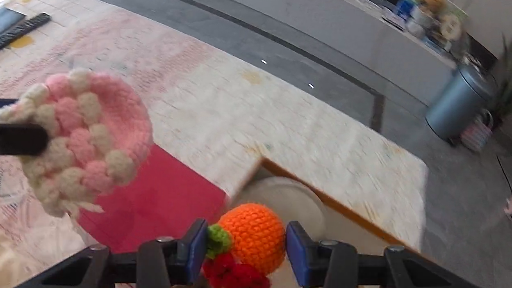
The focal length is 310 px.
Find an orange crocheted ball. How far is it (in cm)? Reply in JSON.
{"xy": [256, 229], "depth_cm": 13.6}
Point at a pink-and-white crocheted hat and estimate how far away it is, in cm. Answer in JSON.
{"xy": [96, 124], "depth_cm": 16.3}
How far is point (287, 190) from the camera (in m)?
0.329
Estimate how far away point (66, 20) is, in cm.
57.7
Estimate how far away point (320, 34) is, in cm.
162.7
